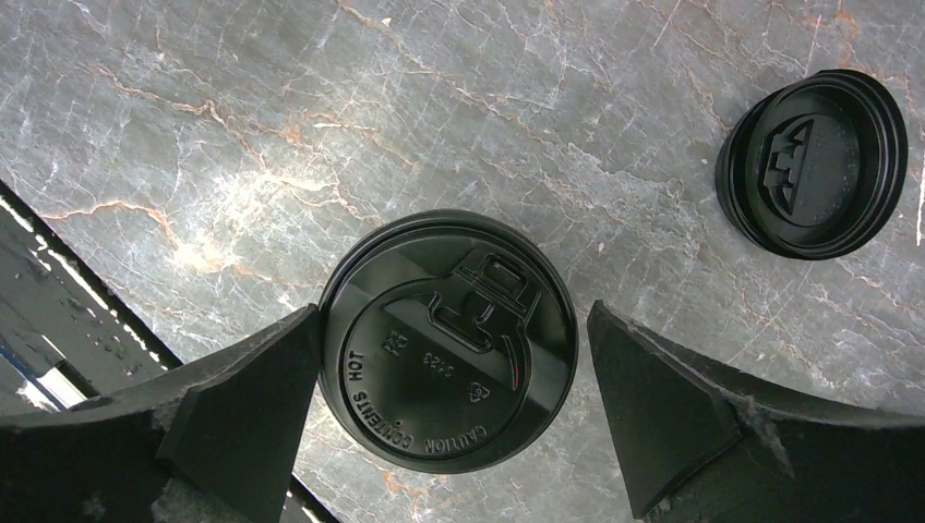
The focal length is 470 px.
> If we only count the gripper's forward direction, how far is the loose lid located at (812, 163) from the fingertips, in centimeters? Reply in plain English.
Measured along the approach axis, the fingertips are short of the loose lid located at (812, 163) by 11.4 cm.
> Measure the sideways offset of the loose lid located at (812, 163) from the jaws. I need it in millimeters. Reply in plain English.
Laterally, the loose lid located at (812, 163) lies away from the gripper tips by 186 mm right.
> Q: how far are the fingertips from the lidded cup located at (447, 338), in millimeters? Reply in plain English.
Measured from the fingertips, the lidded cup located at (447, 338) is 8 mm away.
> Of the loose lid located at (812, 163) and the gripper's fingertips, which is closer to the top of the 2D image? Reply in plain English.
The loose lid located at (812, 163) is closer to the top edge than the gripper's fingertips.
